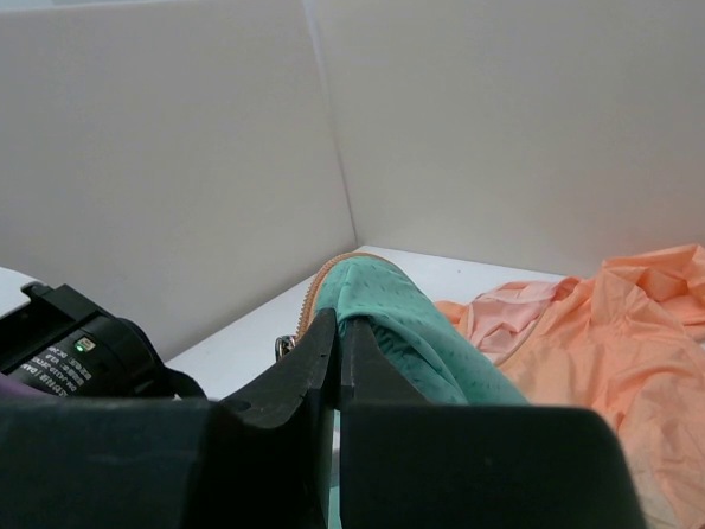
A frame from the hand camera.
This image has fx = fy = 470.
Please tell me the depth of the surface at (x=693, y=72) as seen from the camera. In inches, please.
21.1
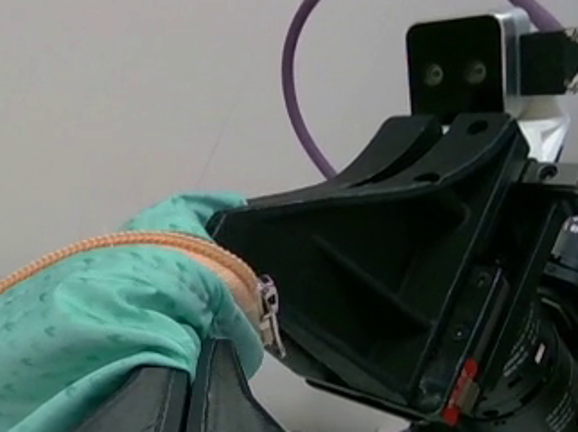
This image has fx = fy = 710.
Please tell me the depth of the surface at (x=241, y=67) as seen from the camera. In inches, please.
28.2
